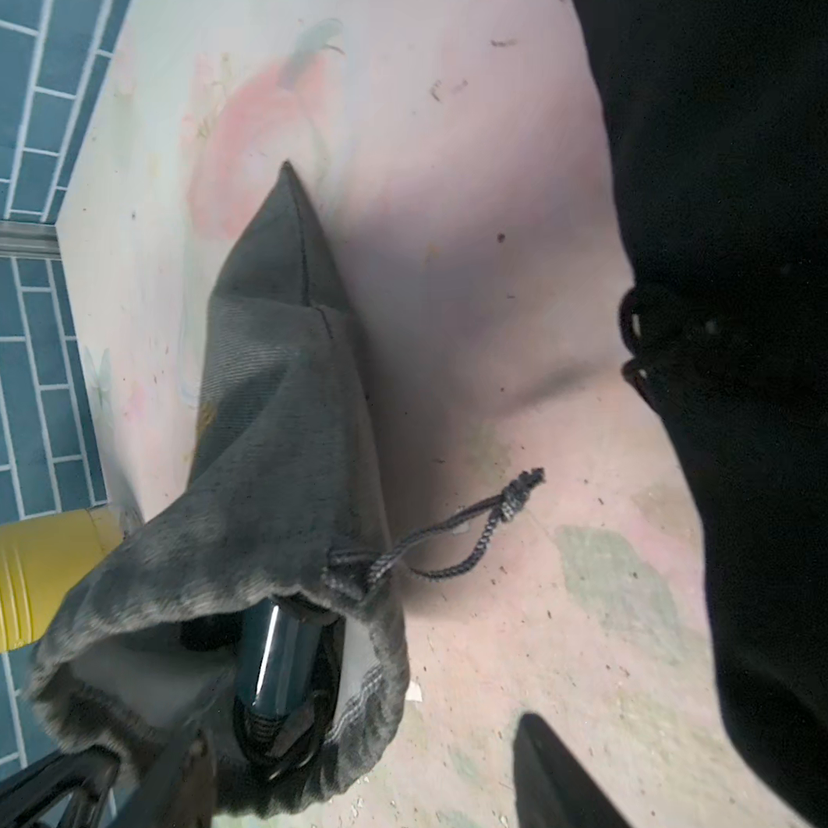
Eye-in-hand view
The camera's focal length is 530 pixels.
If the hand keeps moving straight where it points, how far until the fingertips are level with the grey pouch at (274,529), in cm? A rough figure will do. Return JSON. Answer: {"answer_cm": 7}
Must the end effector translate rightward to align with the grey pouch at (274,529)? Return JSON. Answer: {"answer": false}
